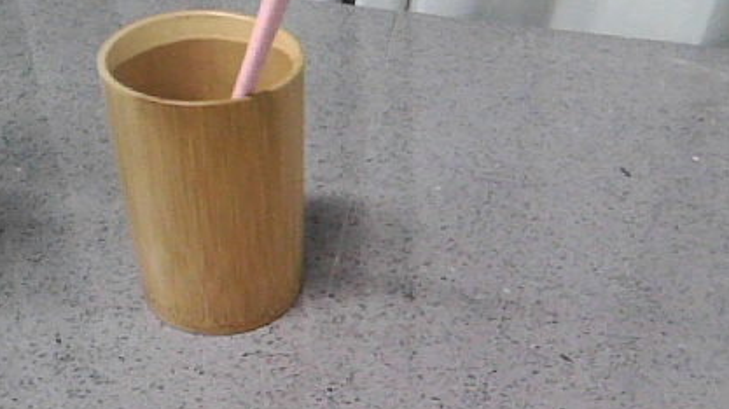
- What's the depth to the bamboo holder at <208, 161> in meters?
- 0.341 m from the camera.
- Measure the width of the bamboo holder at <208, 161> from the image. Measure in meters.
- Roughly 0.076 m.
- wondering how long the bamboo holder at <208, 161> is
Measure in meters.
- 0.145 m.
